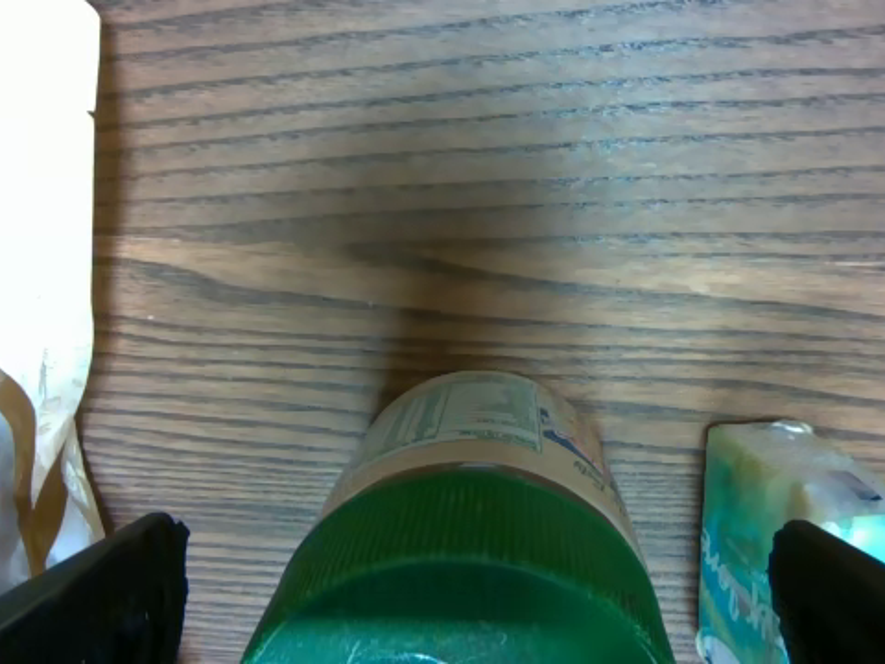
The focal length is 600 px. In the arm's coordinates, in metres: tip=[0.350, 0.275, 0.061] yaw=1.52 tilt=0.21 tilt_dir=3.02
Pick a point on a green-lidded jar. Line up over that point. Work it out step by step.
Green-lidded jar: pixel (469, 561)
Spot straight below the gripper: (493, 549)
Error right in the picture ~ -0.003 m
Error up in the picture ~ 0.008 m
Picture right, in the arm's axes = (cos(yaw), sin(yaw)) = (cos(1.52), sin(1.52)) = (0.051, 0.999)
Picture up, in the arm's axes = (-sin(yaw), cos(yaw)) = (-0.999, 0.051)
Move = error right * picture right + error up * picture up = -0.003 * (0.051, 0.999) + 0.008 * (-0.999, 0.051) = (-0.008, -0.003) m
Target = tip + move = (0.350, 0.275) + (-0.008, -0.003) = (0.342, 0.272) m
Distance to move = sqrt((-0.008)**2 + (-0.003)**2) = 0.009 m
Lined up before moving (within 0.02 m)? 0.009 < 0.02, so yes
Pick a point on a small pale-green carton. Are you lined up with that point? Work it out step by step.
Small pale-green carton: pixel (780, 478)
Spot straight below the gripper: (493, 549)
Error right in the picture ~ 0.062 m
Error up in the picture ~ -0.004 m
Picture right, in the arm's axes = (cos(yaw), sin(yaw)) = (cos(1.52), sin(1.52)) = (0.051, 0.999)
Picture up, in the arm's axes = (-sin(yaw), cos(yaw)) = (-0.999, 0.051)
Move = error right * picture right + error up * picture up = 0.062 * (0.051, 0.999) + (-0.004) * (-0.999, 0.051) = (0.007, 0.062) m
Target = tip + move = (0.350, 0.275) + (0.007, 0.062) = (0.357, 0.337) m
Distance to move = sqrt(0.007**2 + 0.062**2) = 0.062 m
Lined up (within 0.02 m)? 0.062 >= 0.02, so no
